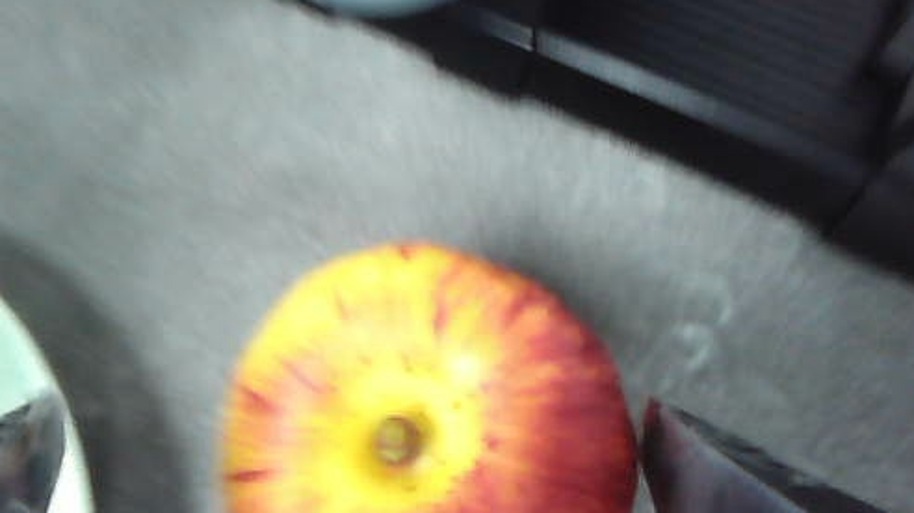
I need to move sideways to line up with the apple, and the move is 12 mm right.
